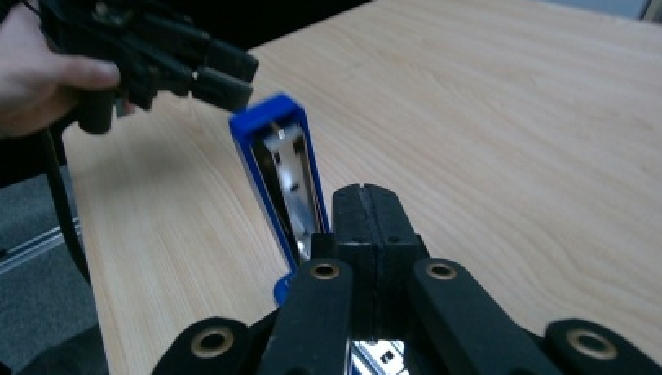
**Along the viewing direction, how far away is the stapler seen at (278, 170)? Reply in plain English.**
119 mm, roughly.

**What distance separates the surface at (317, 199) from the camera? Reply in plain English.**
Approximately 145 mm.

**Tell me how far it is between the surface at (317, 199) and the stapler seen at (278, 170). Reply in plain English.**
It's about 31 mm.

